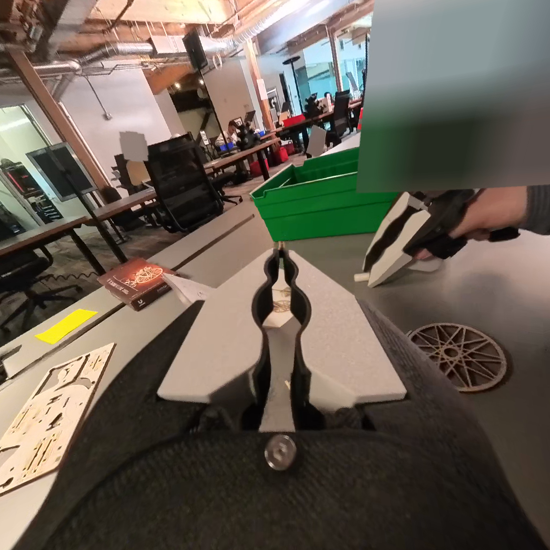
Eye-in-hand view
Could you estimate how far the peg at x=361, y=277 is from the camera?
12.2 inches

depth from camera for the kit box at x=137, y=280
19.6 inches

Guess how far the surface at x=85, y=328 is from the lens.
17.4 inches

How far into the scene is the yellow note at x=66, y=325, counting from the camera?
18.5 inches

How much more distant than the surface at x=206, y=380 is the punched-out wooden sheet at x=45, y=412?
8.7 inches

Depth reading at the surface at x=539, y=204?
8.3 inches

